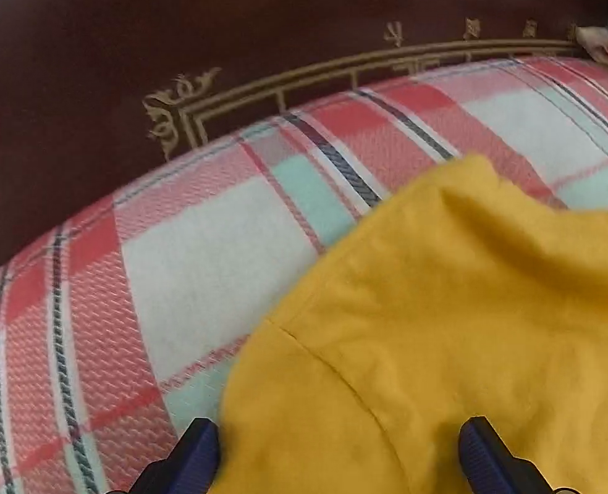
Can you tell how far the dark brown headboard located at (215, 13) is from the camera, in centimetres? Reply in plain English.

The dark brown headboard located at (215, 13) sits about 17.2 centimetres away.

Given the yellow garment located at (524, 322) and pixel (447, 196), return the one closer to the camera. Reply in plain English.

The yellow garment located at (524, 322) sits closer.

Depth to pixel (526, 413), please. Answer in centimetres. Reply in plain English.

I'd say 9.6 centimetres.

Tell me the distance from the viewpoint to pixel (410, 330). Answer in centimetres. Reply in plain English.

Estimated at 12.1 centimetres.

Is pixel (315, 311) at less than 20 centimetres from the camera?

Yes.

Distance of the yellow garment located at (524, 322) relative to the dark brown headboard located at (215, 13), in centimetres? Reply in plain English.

I'd say 20.4 centimetres.

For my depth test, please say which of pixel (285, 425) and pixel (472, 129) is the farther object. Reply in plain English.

Pixel (472, 129) is more distant.

